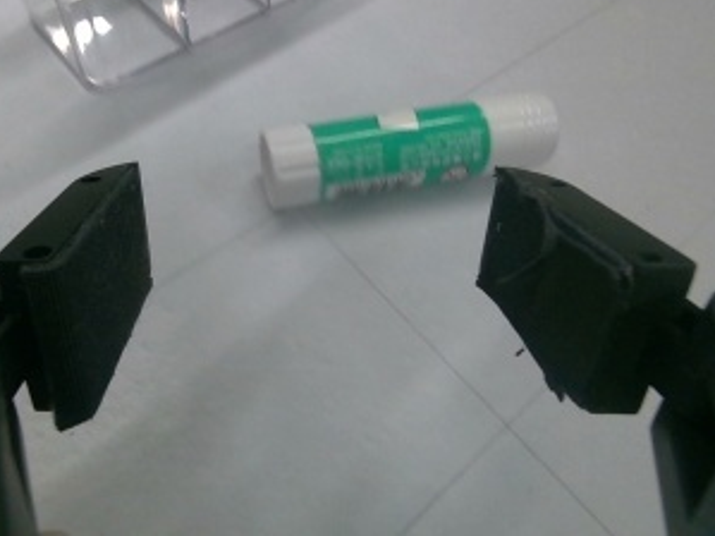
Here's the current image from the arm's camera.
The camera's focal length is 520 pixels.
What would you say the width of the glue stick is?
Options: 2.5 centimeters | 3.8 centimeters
2.5 centimeters
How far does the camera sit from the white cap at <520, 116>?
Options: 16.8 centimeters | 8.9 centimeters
16.8 centimeters
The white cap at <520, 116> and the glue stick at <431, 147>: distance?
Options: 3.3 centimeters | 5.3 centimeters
3.3 centimeters
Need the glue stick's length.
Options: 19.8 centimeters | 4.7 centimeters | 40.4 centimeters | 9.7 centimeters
9.7 centimeters
